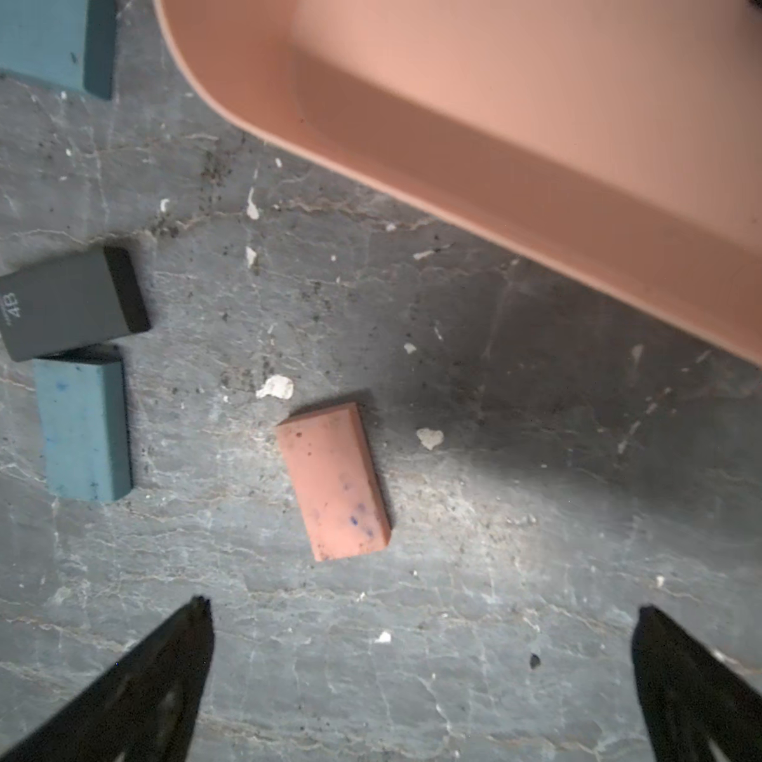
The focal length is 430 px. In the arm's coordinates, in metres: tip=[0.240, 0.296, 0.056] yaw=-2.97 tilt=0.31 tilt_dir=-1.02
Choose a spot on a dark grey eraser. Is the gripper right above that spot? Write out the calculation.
Dark grey eraser: at (70, 303)
Spot straight below the gripper: (448, 517)
Offset right in the image ≈ -0.117 m
Offset up in the image ≈ 0.065 m
Image right, in the arm's axes = (cos(yaw), sin(yaw)) = (cos(-2.97), sin(-2.97)) = (-0.985, -0.171)
Image up, in the arm's axes = (-sin(yaw), cos(yaw)) = (0.171, -0.985)
Move = offset right · image right + offset up · image up = -0.117 · (-0.985, -0.171) + 0.065 · (0.171, -0.985) = (0.126, -0.044) m
Goal = tip + move = (0.240, 0.296) + (0.126, -0.044) = (0.366, 0.252) m
Length of the move = √(0.126² + (-0.044)²) = 0.133 m
Lined up (within 0.02 m)? 0.133 ≥ 0.02, so no
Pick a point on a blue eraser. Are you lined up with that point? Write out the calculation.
Blue eraser: at (49, 40)
Spot straight below the gripper: (448, 517)
Offset right in the image ≈ -0.111 m
Offset up in the image ≈ 0.132 m
Image right, in the arm's axes = (cos(yaw), sin(yaw)) = (cos(-2.97), sin(-2.97)) = (-0.985, -0.171)
Image up, in the arm's axes = (-sin(yaw), cos(yaw)) = (0.171, -0.985)
Move = offset right · image right + offset up · image up = -0.111 · (-0.985, -0.171) + 0.132 · (0.171, -0.985) = (0.132, -0.111) m
Goal = tip + move = (0.240, 0.296) + (0.132, -0.111) = (0.372, 0.185) m
Length of the move = √(0.132² + (-0.111)²) = 0.172 m
Lined up (within 0.02 m)? 0.172 ≥ 0.02, so no
